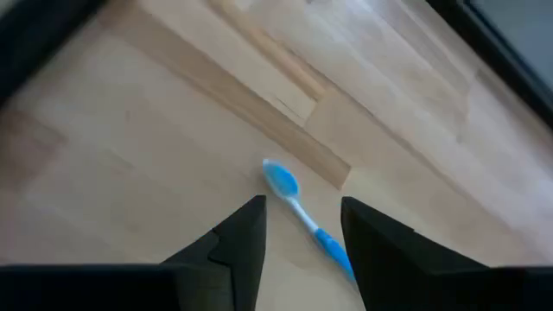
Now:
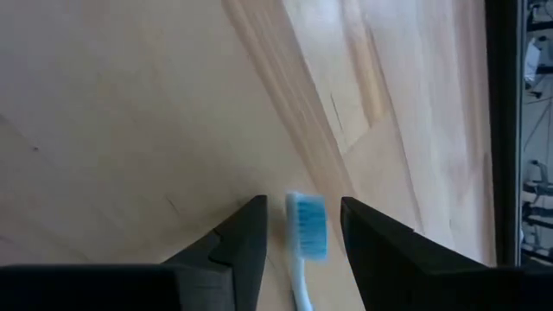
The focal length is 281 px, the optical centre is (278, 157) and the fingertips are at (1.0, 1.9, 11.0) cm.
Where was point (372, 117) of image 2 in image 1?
[316, 94]
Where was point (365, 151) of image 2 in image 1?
[322, 117]
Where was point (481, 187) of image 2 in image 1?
[490, 98]
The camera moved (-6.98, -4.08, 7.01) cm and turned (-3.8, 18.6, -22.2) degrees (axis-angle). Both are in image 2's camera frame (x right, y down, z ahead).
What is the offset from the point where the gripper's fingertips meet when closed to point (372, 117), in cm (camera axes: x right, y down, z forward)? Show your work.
Match in image 1: (316, 94)
Lens distortion: small
Corrected for the turn = (316, 94) rotated by (3.8, -18.6, 22.2) degrees = (251, 76)
Parallax in x = 251 − 372 = -121 px
Pixels from centre = 251 − 278 = -27 px
Depth = (focal length × move right − pixels from centre × move ahead) / parallax = (281 × (-6.98) − (-27) × 7.01) / (-121) = (-1961.38 − (-189.27)) / (-121) = -1772.11 / (-121) = 14.6 cm
Right of the camera = (x − centre x) × depth / focal length = (372 − 278) × 14.6 / 281 = 4.9 cm
Down from the camera = (y − centre y) × depth / focal length = (117 − 157) × 14.6 / 281 = -2.1 cm
From the fingertips = (right, down, depth) − fingertips = (4.9, -2.1, 14.6) − (1.0, 1.9, 11.0) = (3.9, -4.0, 3.6) cm
Would the fingertips close on that exact spot? no
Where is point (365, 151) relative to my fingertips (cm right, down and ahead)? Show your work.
Match in image 1: (322, 117)
Lens distortion: small
Corrected for the turn = (322, 117) rotated by (3.8, -18.6, 22.2) degrees = (248, 101)
Parallax in x = 248 − 365 = -117 px
Pixels from centre = 248 − 278 = -30 px
Depth = (focal length × move right − pixels from centre × move ahead) / parallax = (281 × (-6.98) − (-30) × 7.01) / (-117) = (-1961.38 − (-210.3)) / (-117) = -1751.08 / (-117) = 15.0 cm
Right of the camera = (x − centre x) × depth / focal length = (365 − 278) × 15.0 / 281 = 4.6 cm
Down from the camera = (y − centre y) × depth / focal length = (151 − 157) × 15.0 / 281 = -0.3 cm
From the fingertips = (right, down, depth) − fingertips = (4.6, -0.3, 15.0) − (1.0, 1.9, 11.0) = (3.6, -2.2, 4.0) cm
Would the fingertips close on that exact spot? no
